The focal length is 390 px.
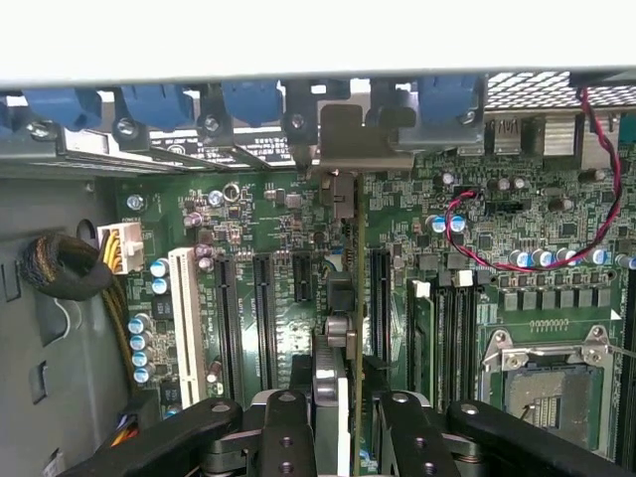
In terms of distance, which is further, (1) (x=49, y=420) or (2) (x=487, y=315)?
(2) (x=487, y=315)

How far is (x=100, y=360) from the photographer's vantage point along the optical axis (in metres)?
0.194

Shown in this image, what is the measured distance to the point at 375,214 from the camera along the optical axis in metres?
0.206

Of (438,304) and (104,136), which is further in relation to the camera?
(438,304)

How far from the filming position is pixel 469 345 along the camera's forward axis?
0.706ft

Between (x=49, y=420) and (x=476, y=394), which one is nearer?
(x=49, y=420)

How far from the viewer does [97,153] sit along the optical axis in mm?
109

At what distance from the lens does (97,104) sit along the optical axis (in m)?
0.085

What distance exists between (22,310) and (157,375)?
0.086m

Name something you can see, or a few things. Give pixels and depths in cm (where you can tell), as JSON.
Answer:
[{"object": "gpu", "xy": [332, 382]}, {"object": "looping red-and-black wire", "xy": [617, 187]}, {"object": "bare processor socket", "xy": [541, 382], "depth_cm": 21.9}, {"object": "motherboard", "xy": [267, 209], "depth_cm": 20.4}]

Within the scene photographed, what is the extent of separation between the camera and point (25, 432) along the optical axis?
0.472 ft

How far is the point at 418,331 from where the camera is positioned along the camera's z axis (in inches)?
8.37

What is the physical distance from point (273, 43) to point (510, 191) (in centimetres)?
18.7

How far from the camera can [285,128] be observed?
93 mm

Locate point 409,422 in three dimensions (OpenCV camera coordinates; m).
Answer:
(0.022, 0.042, 0.091)

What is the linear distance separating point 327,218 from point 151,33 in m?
0.157

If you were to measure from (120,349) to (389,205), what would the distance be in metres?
0.163

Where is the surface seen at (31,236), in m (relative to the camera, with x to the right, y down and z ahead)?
(-0.110, -0.003, 0.149)
